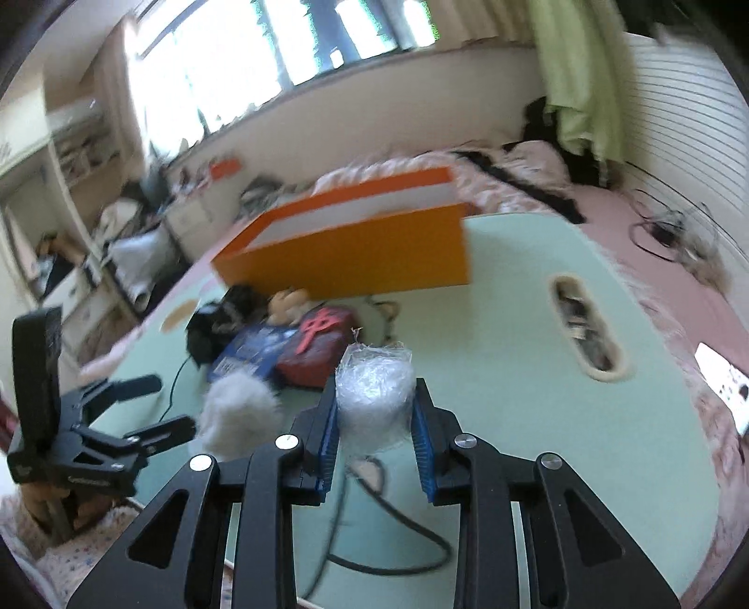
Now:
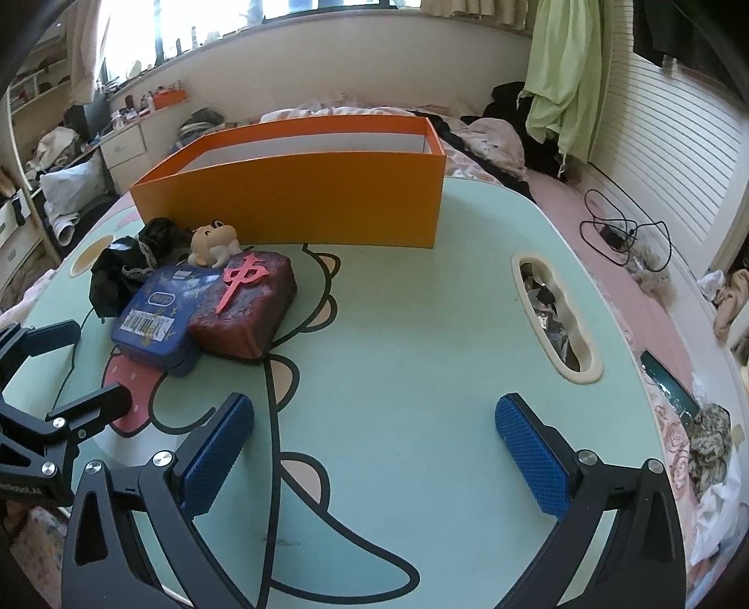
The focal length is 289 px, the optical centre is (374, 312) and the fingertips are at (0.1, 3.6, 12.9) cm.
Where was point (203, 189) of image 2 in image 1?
[274, 259]
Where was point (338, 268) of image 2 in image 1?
[398, 312]
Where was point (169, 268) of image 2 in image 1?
[253, 326]
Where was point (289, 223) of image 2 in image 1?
[349, 280]
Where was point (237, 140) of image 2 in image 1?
[296, 211]
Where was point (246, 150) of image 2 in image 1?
[306, 220]
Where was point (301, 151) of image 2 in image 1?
[353, 216]
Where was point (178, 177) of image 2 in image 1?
[250, 251]
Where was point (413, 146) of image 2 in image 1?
[447, 194]
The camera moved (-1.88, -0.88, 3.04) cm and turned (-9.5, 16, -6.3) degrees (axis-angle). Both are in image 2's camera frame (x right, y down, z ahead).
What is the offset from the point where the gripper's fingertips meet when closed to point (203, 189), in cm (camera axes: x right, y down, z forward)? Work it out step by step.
Same point in image 1: (274, 259)
Lens distortion: too large to triangulate
Depth ≈ 14.9 cm
Right of the camera ≈ -11.0 cm
Down from the camera ≈ -7.8 cm
From the fingertips = (right, down, depth) - fingertips = (-11.0, -7.8, 14.9) - (0.1, 3.6, 12.9) = (-11.1, -11.4, 2.0) cm
Would the fingertips close on that exact spot? no
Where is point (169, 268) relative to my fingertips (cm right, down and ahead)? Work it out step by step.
Same point in image 1: (253, 326)
Lens distortion: too large to triangulate
Depth ≈ 14.0 cm
Right of the camera ≈ -12.3 cm
Down from the camera ≈ -2.7 cm
From the fingertips = (right, down, depth) - fingertips = (-12.3, -2.7, 14.0) - (0.1, 3.6, 12.9) = (-12.4, -6.3, 1.1) cm
Would the fingertips close on that exact spot? no
